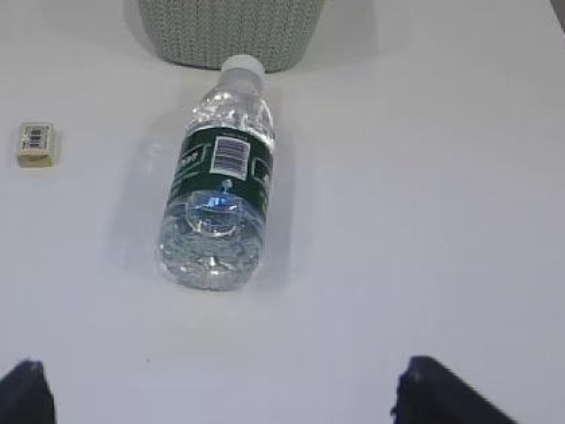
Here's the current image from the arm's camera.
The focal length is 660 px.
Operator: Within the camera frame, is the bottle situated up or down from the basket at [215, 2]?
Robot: Down
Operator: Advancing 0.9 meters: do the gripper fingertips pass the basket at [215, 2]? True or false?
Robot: True
